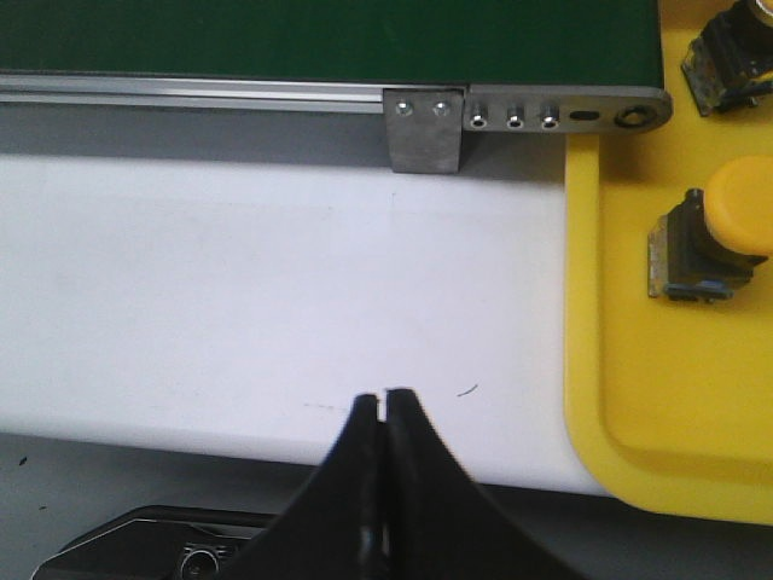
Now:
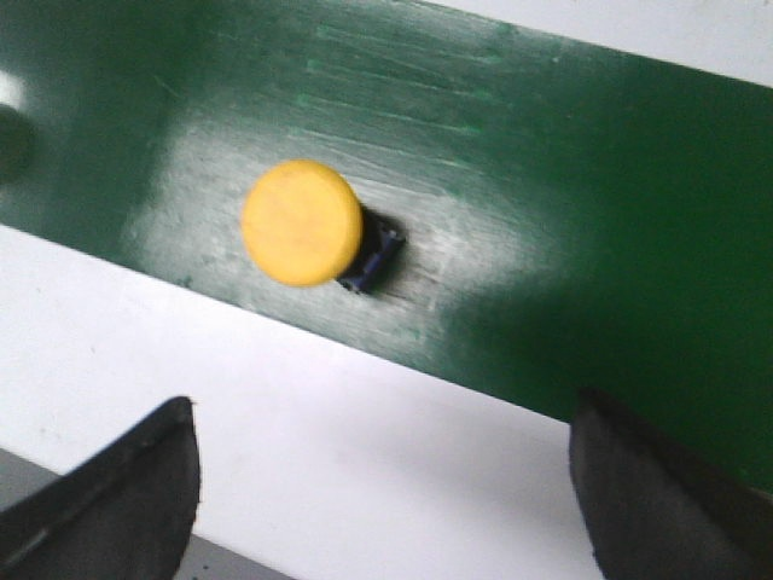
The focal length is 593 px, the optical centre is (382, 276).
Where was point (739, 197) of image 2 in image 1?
out of view
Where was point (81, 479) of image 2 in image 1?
on the gripper
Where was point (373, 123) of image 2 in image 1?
out of view
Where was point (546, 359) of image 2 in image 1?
[190, 31]
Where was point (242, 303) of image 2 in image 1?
out of view
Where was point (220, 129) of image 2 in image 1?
out of view
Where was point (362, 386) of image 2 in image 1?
[83, 204]
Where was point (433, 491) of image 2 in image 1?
[169, 281]
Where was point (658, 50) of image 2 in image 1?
out of view
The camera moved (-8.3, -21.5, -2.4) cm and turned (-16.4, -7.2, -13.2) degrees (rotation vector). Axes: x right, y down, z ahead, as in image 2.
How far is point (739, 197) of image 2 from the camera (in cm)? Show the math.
Same point in image 1: out of view, so can't triangulate
Depth by eye ≈ 23.0 cm
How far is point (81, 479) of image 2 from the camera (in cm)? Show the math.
Same point in image 1: it moves with the camera, so can't triangulate
Depth by eye ≈ 8.3 cm
